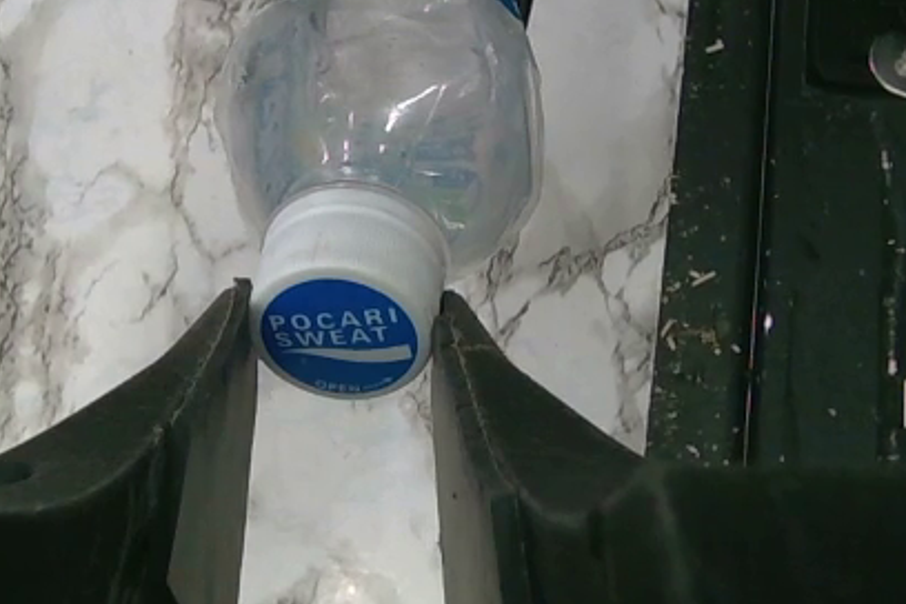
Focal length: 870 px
Would placing the cap at x=351, y=267 require more free space than placing the bottle at x=376, y=112? Answer: no
If the bottle at x=376, y=112 were tagged 'small' and the cap at x=351, y=267 tagged 'large', would the tags be wrong? Answer: yes
If pixel rows were numbered from the bottom of the photo upward, which of the bottle at x=376, y=112 or the cap at x=351, y=267 would sit on a higher-numbered row? Answer: the bottle
